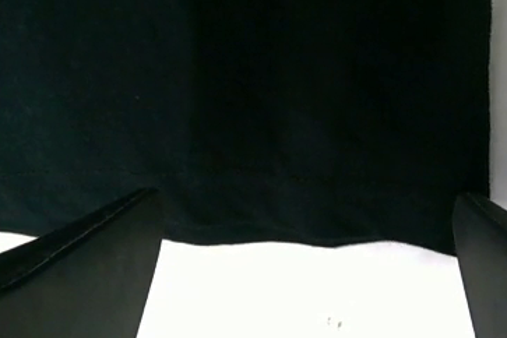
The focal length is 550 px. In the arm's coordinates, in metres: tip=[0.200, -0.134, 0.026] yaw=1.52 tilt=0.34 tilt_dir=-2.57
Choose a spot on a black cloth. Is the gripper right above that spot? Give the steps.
Black cloth: at (217, 2)
Spot straight below the gripper: (318, 173)
Offset right in the image ~ -0.024 m
Offset up in the image ~ 0.052 m
Image right, in the arm's axes = (cos(yaw), sin(yaw)) = (cos(1.52), sin(1.52)) = (0.051, 0.999)
Image up, in the arm's axes = (-sin(yaw), cos(yaw)) = (-0.999, 0.051)
Move = offset right * image right + offset up * image up = -0.024 * (0.051, 0.999) + 0.052 * (-0.999, 0.051) = (-0.053, -0.021) m
New position = tip + move = (0.200, -0.134) + (-0.053, -0.021) = (0.147, -0.155) m
Distance to move = sqrt((-0.053)**2 + (-0.021)**2) = 0.057 m
Lined up (within 0.02 m)? 0.057 >= 0.02, so no
